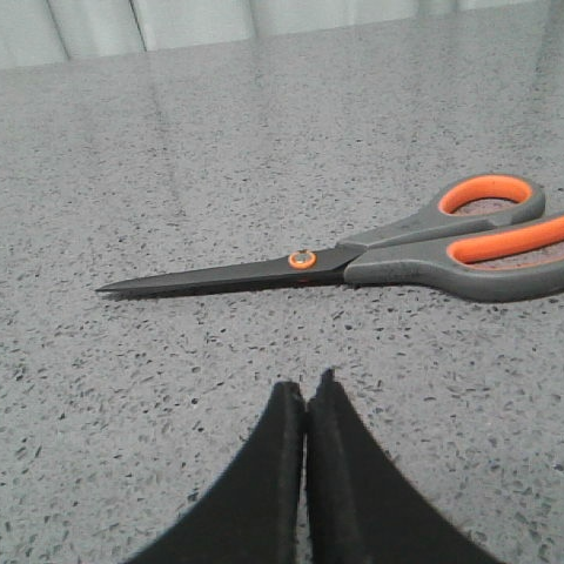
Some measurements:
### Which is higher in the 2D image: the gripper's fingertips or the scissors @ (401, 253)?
The scissors @ (401, 253)

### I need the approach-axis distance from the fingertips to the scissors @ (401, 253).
Approx. 109 mm

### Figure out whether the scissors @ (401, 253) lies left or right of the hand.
Right

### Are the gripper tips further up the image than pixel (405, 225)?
No

